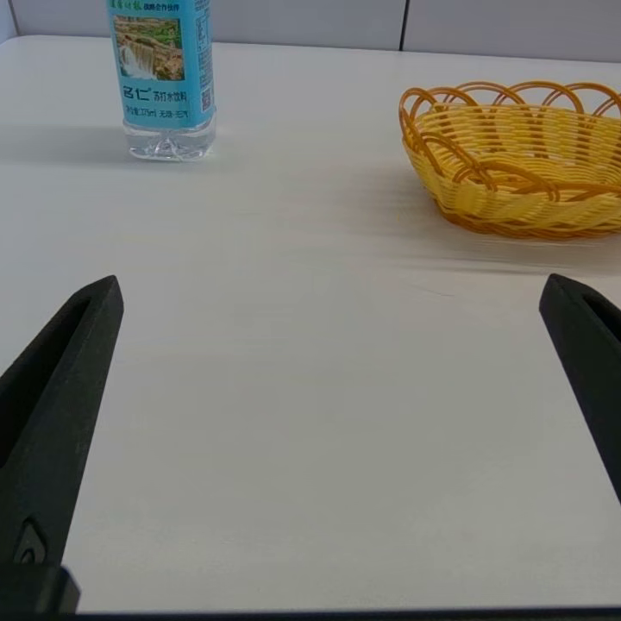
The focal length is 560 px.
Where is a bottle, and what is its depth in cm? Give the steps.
Pixel: (160, 28)
Edges: (119, 81), (212, 77)
Size in the image = √((212 − 119)² + (81 − 77)²) = 93 px
Actual size ≈ 5.8 cm
Depth = focal length × actual size ÷ size in the image = 560 × 5.8 ÷ 93 = 34.9 cm
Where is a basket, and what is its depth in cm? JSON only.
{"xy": [513, 169], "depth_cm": 29.7}
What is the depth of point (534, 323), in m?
0.265
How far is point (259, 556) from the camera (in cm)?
17.5
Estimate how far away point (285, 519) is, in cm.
18.4
